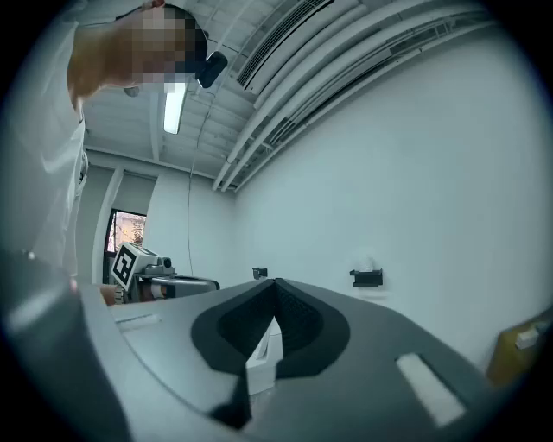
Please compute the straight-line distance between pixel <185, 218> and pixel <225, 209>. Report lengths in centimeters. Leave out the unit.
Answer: 80.4
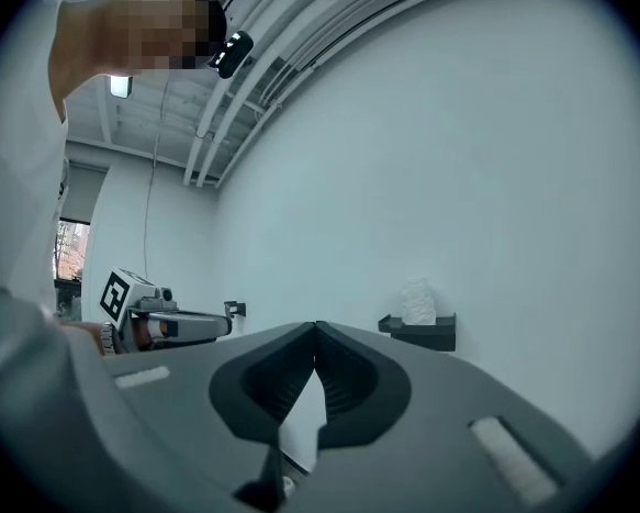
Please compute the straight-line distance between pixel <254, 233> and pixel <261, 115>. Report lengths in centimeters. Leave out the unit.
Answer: 107.9
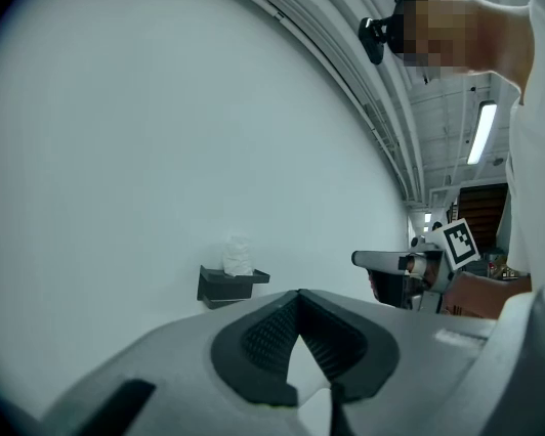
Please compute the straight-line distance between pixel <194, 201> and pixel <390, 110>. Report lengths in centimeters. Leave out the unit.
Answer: 169.5
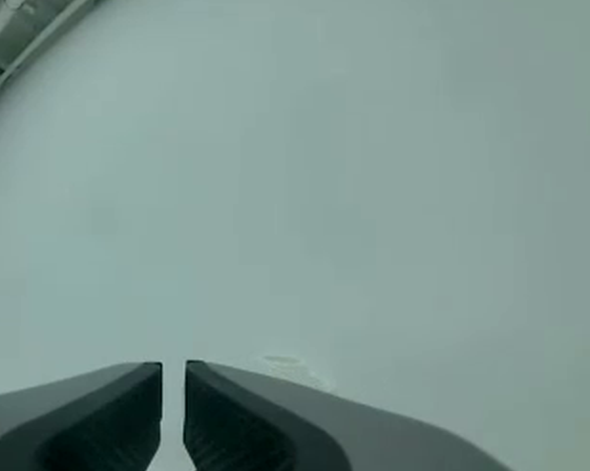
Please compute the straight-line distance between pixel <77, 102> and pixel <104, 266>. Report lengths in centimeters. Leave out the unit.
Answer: 64.7
